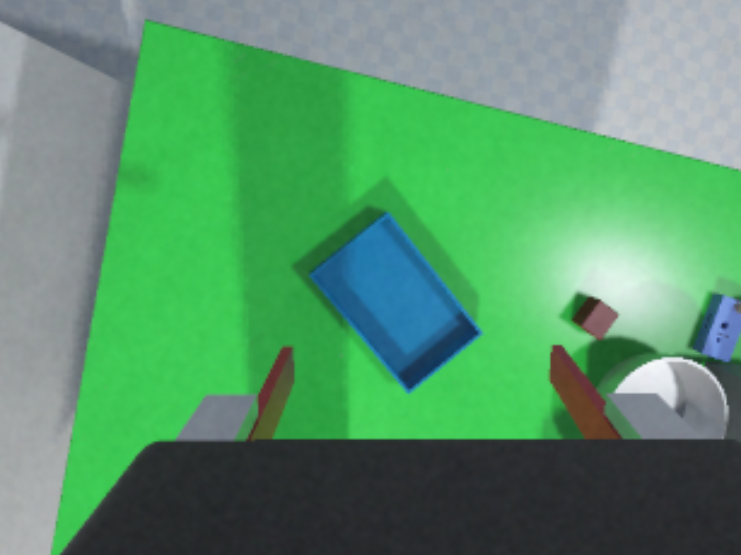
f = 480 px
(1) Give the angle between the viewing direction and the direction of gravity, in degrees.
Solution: approx. 12°
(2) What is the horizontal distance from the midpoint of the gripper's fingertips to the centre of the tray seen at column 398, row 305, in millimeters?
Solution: approx. 45 millimeters
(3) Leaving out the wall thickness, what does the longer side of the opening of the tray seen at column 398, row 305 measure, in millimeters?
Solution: approx. 133 millimeters
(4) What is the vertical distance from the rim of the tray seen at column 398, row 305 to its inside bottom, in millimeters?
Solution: approx. 18 millimeters
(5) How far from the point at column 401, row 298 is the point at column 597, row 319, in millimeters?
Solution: approx. 181 millimeters
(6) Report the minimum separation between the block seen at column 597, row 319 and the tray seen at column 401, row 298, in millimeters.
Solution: approx. 93 millimeters
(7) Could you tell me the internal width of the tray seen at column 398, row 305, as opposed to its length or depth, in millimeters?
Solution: approx. 81 millimeters
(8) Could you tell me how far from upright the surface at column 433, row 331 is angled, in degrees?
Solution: approx. 90°
